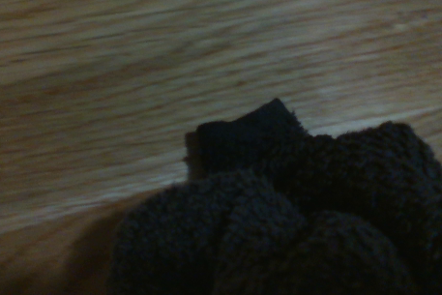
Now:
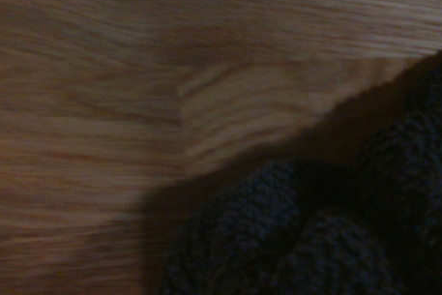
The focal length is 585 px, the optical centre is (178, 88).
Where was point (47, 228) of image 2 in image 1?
out of view
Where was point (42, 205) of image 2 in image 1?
out of view
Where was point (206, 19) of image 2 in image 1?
out of view
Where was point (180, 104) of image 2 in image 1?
out of view
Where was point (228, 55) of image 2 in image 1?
out of view
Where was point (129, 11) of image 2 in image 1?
out of view
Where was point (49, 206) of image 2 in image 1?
out of view
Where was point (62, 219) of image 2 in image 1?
out of view
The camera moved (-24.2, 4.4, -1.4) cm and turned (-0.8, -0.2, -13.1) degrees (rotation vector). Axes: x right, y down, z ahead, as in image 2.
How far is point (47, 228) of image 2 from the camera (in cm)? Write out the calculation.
Same point in image 1: out of view, so can't triangulate
Estimated depth: about 18.5 cm
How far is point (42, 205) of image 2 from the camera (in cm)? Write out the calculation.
Same point in image 1: out of view, so can't triangulate
Estimated depth: about 18.7 cm
